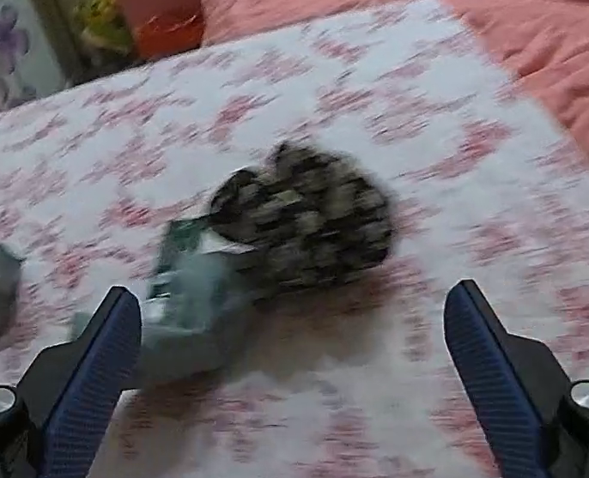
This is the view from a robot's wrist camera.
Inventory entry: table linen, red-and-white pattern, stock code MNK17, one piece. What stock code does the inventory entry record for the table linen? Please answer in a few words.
Stock code MNK17

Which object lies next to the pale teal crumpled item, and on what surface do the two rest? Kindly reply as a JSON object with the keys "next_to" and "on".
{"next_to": "dark mottled wad", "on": "white cloth with a red pattern"}

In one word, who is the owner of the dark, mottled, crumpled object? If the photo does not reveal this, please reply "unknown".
Unknown

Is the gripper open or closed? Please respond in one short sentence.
The gripper is open.

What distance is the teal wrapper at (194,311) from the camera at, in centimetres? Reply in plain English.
In camera coordinates, the teal wrapper at (194,311) has a depth of 19.8 cm.

